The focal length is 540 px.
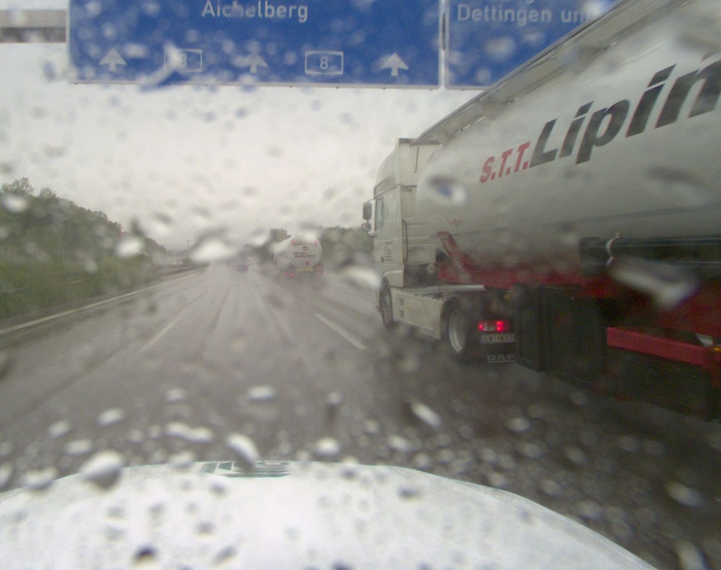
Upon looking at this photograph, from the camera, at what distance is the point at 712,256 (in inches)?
171

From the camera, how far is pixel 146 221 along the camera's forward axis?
1324 inches

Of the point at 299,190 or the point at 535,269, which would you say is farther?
the point at 299,190

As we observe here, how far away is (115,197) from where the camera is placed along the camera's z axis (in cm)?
3282

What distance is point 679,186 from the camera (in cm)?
445

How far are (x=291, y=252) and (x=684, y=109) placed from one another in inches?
1274

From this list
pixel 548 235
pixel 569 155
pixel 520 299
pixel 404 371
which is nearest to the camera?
pixel 569 155

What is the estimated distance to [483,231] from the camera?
25.5 ft

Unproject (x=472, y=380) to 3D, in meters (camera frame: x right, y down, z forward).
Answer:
(1.21, 1.10, 7.00)

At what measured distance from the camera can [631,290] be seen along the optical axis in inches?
226

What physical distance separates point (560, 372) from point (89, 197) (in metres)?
33.2

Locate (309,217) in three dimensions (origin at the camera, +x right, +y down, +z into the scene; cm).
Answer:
(-371, -442, 3591)

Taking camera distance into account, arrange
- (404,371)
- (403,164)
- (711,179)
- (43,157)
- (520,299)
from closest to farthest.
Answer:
(711,179) < (520,299) < (404,371) < (403,164) < (43,157)

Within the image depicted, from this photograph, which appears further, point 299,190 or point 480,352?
point 299,190

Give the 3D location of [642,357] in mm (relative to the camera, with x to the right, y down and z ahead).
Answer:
(2082, 537, 4895)

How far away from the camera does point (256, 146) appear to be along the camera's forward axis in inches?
569

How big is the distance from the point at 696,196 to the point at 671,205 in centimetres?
25

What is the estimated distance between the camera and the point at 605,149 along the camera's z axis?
5.02 meters

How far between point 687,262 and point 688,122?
930 millimetres

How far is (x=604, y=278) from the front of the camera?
6122 mm

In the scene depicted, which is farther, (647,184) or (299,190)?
(299,190)

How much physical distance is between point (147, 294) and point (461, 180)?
30.4 meters

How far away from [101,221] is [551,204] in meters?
32.6
